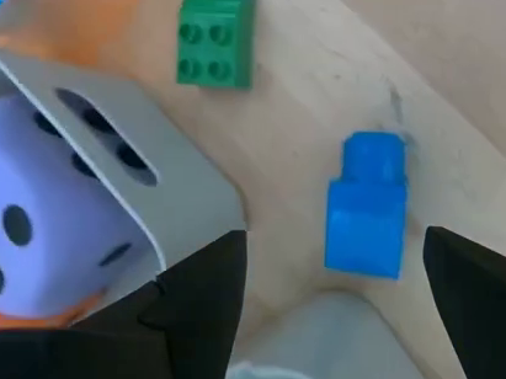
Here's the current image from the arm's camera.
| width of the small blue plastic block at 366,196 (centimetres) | 3.1 |
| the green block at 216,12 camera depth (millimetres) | 182 |
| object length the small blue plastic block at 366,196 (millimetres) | 58 |
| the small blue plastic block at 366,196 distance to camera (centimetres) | 15.8 |
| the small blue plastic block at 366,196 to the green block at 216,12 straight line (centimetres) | 10.7 |
